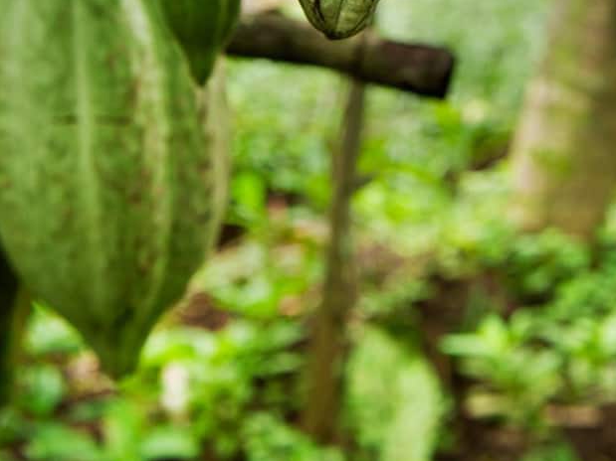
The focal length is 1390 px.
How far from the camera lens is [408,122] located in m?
4.19

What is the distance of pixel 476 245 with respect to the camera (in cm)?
314

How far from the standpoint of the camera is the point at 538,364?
2659 mm

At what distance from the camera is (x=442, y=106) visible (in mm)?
3327

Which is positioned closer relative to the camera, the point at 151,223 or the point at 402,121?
the point at 151,223

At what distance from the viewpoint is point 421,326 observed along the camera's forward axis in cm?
287

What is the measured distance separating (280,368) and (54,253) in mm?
2143

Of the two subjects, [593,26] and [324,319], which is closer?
[324,319]

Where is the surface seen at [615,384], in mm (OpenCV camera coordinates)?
(620, 310, 2760)

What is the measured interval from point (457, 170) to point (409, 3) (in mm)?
1805

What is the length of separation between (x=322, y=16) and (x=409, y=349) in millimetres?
2034

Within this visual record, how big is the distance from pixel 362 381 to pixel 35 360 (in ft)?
2.28

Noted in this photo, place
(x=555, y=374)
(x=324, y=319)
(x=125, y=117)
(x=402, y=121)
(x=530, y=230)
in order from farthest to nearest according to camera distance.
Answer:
(x=402, y=121) → (x=530, y=230) → (x=555, y=374) → (x=324, y=319) → (x=125, y=117)

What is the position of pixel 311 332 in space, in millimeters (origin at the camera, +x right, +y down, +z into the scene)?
(8, 174, 2366)

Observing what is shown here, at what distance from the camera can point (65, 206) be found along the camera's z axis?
1.69 feet

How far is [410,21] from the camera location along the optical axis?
17.3ft

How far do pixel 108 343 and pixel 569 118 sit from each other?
2653 millimetres

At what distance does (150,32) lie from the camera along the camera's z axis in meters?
0.54

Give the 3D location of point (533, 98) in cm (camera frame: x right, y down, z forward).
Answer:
(53, -31, 325)

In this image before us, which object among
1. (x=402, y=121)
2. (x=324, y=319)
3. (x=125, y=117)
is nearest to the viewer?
(x=125, y=117)

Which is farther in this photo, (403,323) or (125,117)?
(403,323)

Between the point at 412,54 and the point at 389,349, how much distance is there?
1649mm

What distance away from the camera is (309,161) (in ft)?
12.5
